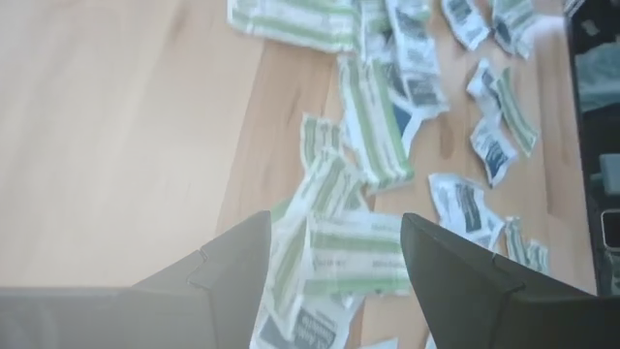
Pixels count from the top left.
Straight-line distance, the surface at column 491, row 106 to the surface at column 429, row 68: 3.4 inches.
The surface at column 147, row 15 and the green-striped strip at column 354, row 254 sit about 5.8 inches from each other.
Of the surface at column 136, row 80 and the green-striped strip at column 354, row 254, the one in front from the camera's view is the surface at column 136, row 80.
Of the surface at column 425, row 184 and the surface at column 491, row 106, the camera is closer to the surface at column 425, row 184.
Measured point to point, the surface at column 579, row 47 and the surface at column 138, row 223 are 32.4 inches apart.
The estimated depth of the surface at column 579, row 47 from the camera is 24.2 inches.
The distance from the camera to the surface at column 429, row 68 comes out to 9.2 inches.
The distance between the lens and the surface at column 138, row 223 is 4.8 inches.
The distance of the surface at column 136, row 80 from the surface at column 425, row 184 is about 7.1 inches.
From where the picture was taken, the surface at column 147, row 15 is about 5.4 inches away.
